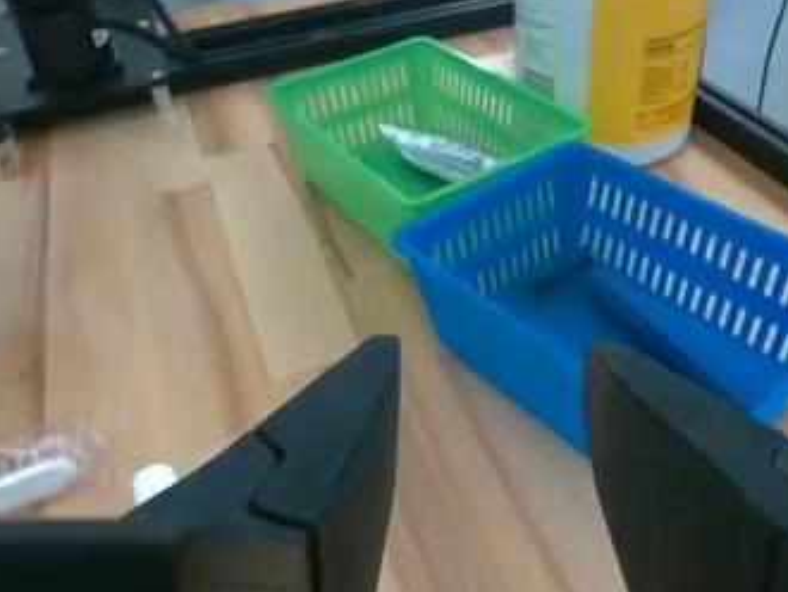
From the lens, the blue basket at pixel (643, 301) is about 13.9 inches away.
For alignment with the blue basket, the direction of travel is right.
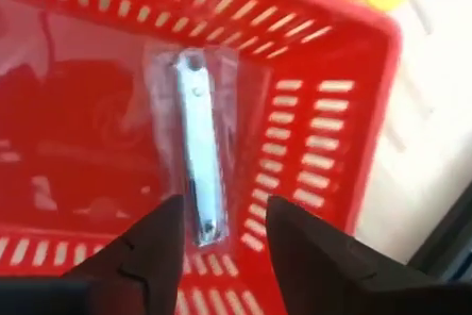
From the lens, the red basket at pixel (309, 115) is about 5.0 inches away.
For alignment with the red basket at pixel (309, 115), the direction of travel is right.
